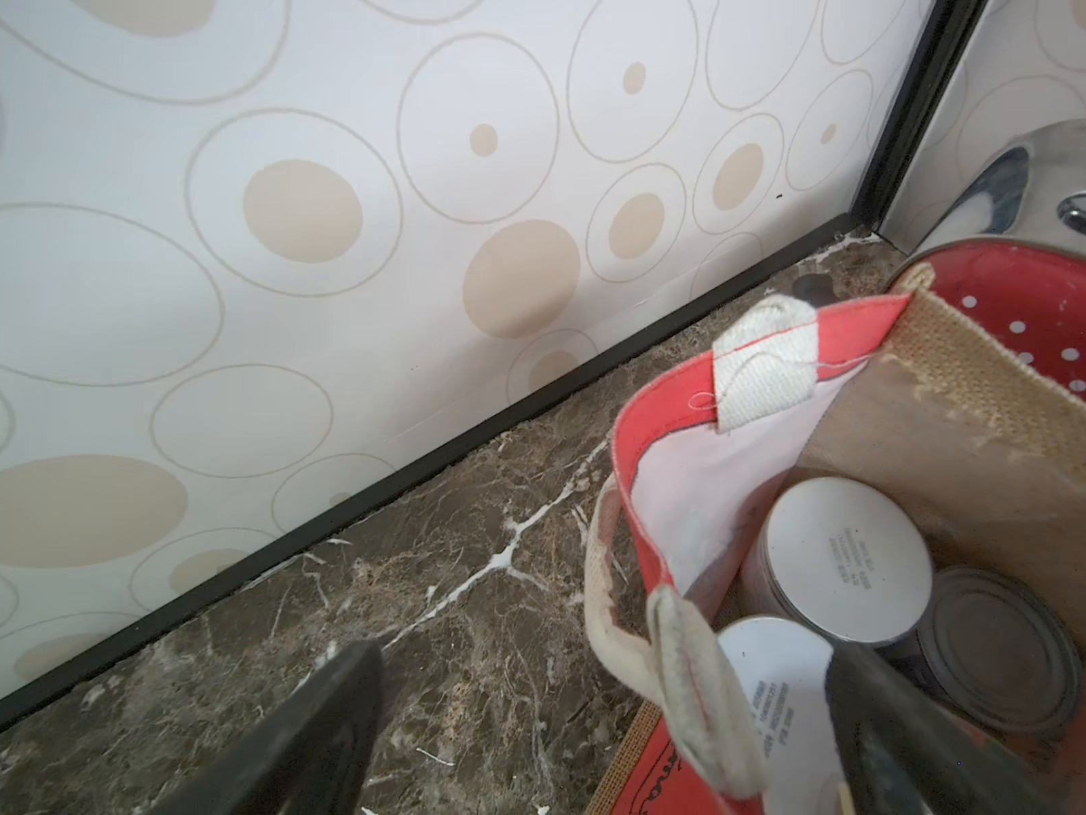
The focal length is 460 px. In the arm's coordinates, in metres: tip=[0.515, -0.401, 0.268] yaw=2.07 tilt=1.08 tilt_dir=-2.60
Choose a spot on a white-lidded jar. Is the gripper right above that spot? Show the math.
White-lidded jar: pixel (835, 567)
Spot straight below the gripper: (638, 719)
Error right in the picture: about 0.109 m
Error up in the picture: about 0.060 m
Picture right, in the arm's axes = (cos(yaw), sin(yaw)) = (cos(2.07), sin(2.07)) = (-0.479, 0.878)
Picture up, in the arm's axes = (-sin(yaw), cos(yaw)) = (-0.878, -0.479)
Move = error right * picture right + error up * picture up = 0.109 * (-0.479, 0.878) + 0.060 * (-0.878, -0.479) = (-0.105, 0.067) m
Goal = tip + move = (0.515, -0.401) + (-0.105, 0.067) = (0.410, -0.334) m
Distance to move = sqrt((-0.105)^2 + 0.067^2) = 0.125 m
Lined up (within 0.02 m)? 0.125 >= 0.02, so no
